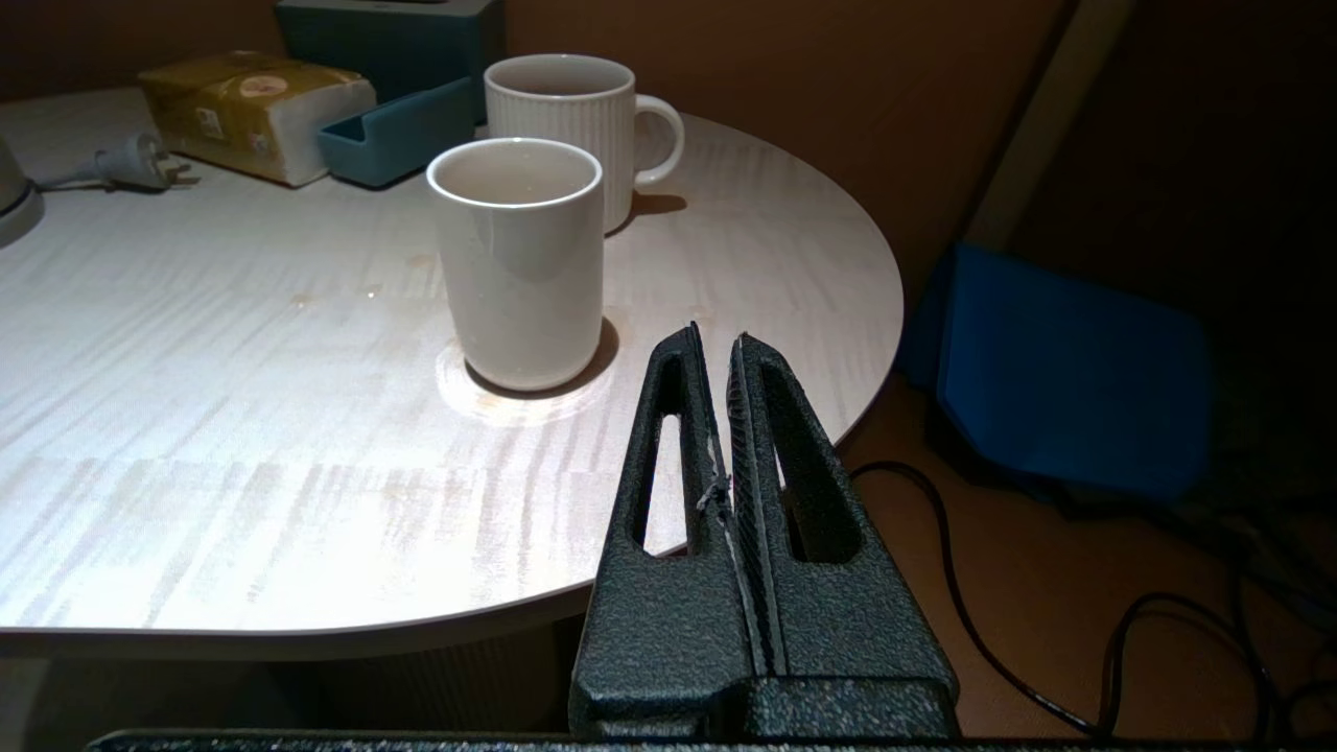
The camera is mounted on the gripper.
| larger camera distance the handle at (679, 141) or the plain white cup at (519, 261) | handle |
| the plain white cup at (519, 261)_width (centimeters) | 6.7 |
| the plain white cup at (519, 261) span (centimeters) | 11.5 |
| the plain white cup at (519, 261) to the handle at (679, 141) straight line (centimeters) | 22.7 |
